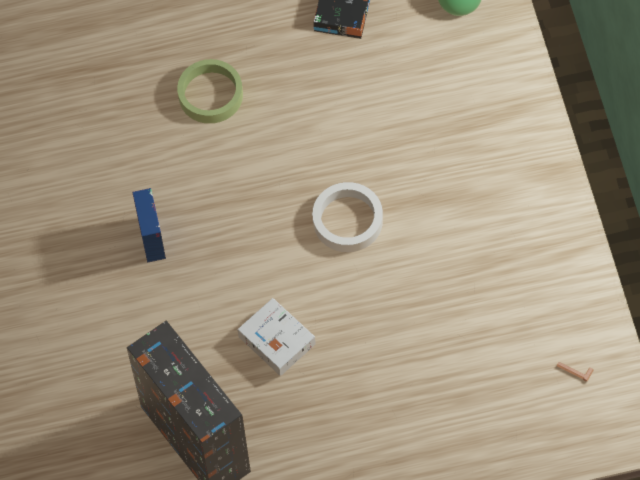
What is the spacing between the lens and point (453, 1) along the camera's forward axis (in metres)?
3.582

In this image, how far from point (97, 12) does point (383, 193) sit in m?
0.517

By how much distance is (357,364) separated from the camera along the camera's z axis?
3.391 m

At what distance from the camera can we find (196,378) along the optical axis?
316.8 centimetres

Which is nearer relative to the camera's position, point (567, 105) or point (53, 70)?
point (53, 70)

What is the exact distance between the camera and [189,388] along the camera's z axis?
10.375 ft

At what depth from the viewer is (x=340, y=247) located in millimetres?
3456

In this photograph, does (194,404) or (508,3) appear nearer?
(194,404)

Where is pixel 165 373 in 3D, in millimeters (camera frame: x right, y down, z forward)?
(-197, 171, 3172)

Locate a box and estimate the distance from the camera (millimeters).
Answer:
(149, 225), 3399 millimeters

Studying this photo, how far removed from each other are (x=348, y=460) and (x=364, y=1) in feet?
2.310

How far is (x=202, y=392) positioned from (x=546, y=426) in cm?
49.4

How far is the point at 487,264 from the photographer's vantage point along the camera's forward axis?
345.3 centimetres

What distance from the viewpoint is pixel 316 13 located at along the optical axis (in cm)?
360.9

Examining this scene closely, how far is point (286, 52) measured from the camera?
142.24 inches

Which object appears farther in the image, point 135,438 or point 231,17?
point 231,17

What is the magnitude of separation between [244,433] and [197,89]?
61.4 cm

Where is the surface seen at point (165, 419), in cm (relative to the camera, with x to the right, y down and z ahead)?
(-20.3, 23.6, 326.0)
